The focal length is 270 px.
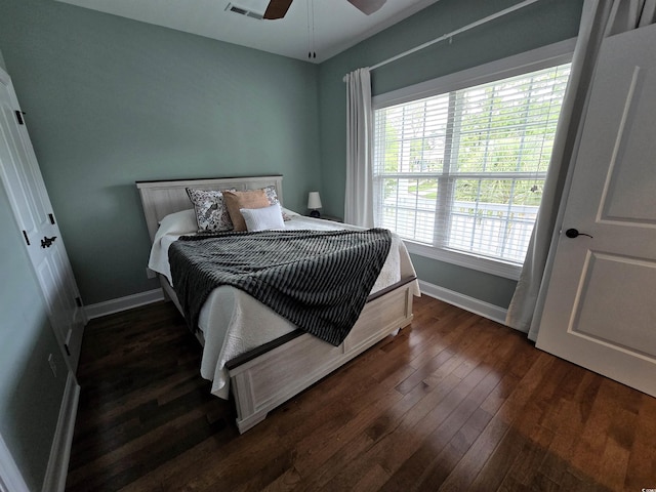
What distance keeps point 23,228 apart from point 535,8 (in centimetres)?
346

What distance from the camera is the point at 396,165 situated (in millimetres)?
2930

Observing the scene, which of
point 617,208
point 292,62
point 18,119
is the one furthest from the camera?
point 292,62

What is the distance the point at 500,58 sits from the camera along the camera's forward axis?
2004 millimetres

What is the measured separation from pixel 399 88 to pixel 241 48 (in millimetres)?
1756

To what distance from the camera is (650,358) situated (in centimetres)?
155

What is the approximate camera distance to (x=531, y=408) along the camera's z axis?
1.51m

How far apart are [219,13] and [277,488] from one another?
3336 mm

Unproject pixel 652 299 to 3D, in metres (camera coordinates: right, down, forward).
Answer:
(1.81, 0.30, 1.50)

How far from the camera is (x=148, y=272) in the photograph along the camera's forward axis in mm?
2785

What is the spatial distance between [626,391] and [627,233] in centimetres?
95

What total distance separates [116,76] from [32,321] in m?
2.15

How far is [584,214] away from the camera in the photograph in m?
1.65

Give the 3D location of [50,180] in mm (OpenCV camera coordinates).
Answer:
(-2314, -543, 2240)

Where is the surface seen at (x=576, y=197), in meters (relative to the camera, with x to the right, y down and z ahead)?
(1.54, -0.30, 1.66)

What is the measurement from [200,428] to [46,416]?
67 centimetres

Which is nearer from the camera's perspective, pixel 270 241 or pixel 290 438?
pixel 290 438

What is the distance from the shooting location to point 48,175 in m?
2.22

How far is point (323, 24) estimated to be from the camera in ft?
8.38

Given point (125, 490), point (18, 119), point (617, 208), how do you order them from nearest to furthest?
point (125, 490) < point (617, 208) < point (18, 119)

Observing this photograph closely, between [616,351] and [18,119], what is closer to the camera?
[616,351]

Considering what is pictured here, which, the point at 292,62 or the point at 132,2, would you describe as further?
the point at 292,62

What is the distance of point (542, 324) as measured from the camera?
6.30ft
